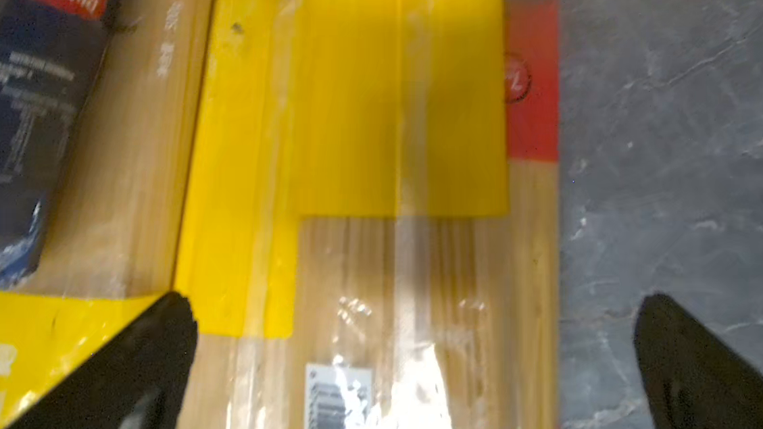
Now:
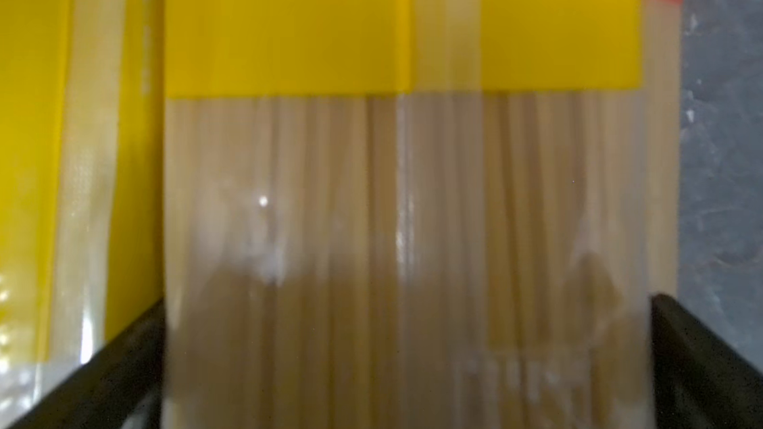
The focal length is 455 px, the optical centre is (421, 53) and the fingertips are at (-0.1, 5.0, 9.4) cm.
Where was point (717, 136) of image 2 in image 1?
[601, 234]
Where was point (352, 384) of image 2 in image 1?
[375, 340]
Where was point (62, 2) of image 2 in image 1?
[254, 171]
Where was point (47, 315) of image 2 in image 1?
[243, 312]
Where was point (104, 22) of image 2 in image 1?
[271, 179]
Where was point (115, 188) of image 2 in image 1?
[276, 253]
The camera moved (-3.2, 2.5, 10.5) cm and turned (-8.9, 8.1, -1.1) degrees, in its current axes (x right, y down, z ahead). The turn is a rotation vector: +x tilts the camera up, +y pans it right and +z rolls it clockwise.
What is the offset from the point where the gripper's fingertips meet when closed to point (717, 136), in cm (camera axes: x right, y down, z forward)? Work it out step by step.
In image 1: (601, 234)
Lens distortion: small
Corrected for the turn = (601, 234) rotated by (8.9, -8.1, 1.1) degrees = (521, 153)
Disparity in x = 521 - 717 = -196 px
Pixels from centre = 521 - 421 = 100 px
Depth = (focal length · move right - pixels from centre · move ahead) / disparity = (455 · (-3.2) - 100 · 10.5) / (-196) = (-1456 - 1050) / (-196) = -2506 / (-196) = 12.8 cm
Right of the camera ≈ 8.4 cm
Down from the camera ≈ 2.2 cm
From the fingertips = (right, down, depth) - fingertips = (8.4, 2.2, 12.8) - (-0.1, 5.0, 9.4) = (8.5, -2.8, 3.4) cm
Between the fingers? no
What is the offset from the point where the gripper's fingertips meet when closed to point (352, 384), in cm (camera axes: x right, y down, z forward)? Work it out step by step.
In image 1: (375, 340)
Lens distortion: small, but non-square pixels can throw off triangulation
Estimated depth ≈ 6.6 cm
Right of the camera ≈ -1.0 cm
Down from the camera ≈ 4.5 cm
From the fingertips = (right, down, depth) - fingertips = (-1.0, 4.5, 6.6) - (-0.1, 5.0, 9.4) = (-0.9, -0.5, -2.8) cm
Between the fingers? maybe
